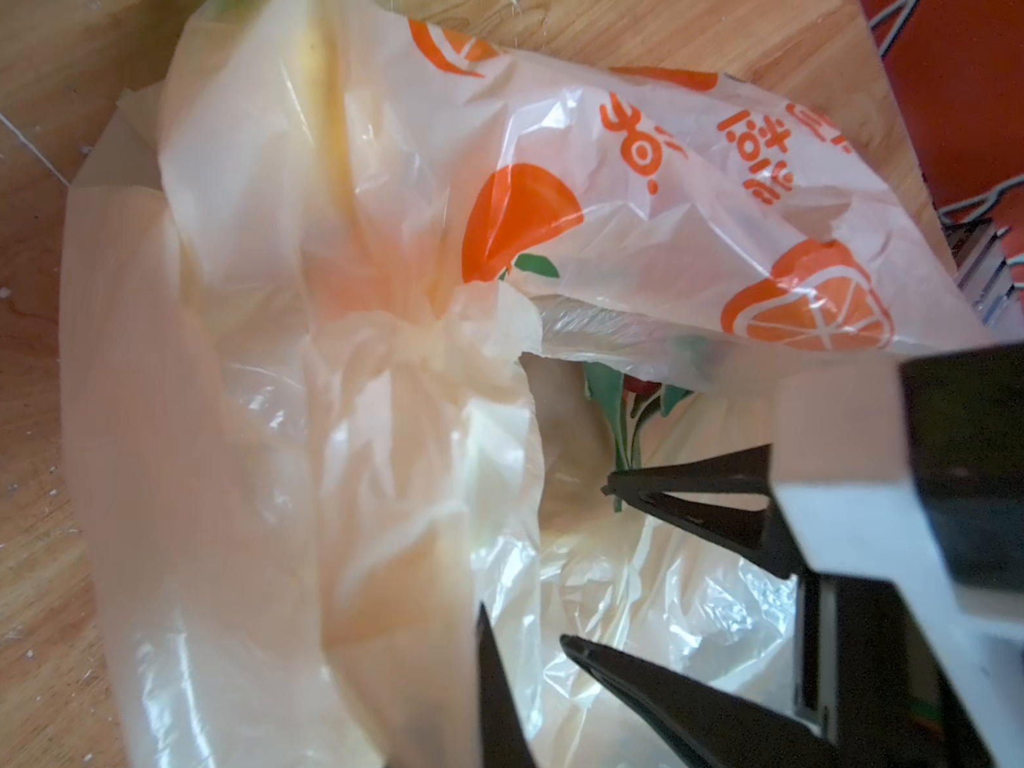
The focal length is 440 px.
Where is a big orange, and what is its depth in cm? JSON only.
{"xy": [524, 212], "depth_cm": 12.6}
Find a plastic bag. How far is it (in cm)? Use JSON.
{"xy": [537, 150], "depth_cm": 12.9}
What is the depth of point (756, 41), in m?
0.321
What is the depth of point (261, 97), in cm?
11.3
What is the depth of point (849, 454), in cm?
7.9
